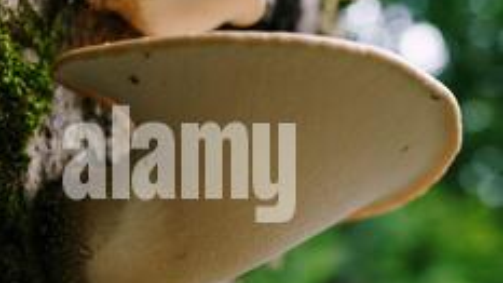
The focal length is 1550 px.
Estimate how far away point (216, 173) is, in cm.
65.8
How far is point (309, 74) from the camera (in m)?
0.602
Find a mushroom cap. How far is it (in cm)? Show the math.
Position in the image: (255, 85)
Edge pixels: (78, 214), (441, 85)
Size in the image = sqrt((441 - 78)^2 + (214 - 85)^2) = 385 px
Real size ≈ 16.0 cm
Distance from the camera = focal length * real size / size in the image = 1550 * 16.0 / 385 = 64.4 cm
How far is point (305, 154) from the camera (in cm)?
64.7
